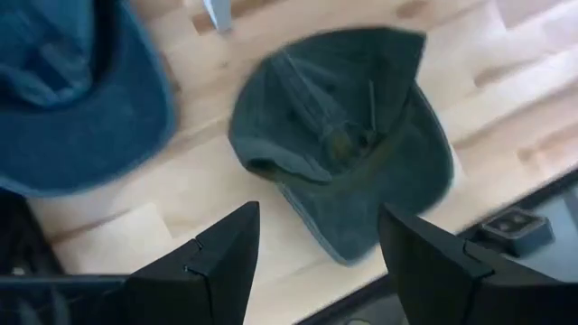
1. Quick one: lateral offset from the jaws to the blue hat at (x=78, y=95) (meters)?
left: 0.21 meters
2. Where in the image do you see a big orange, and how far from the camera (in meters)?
I don't see the big orange anywhere in the frame.
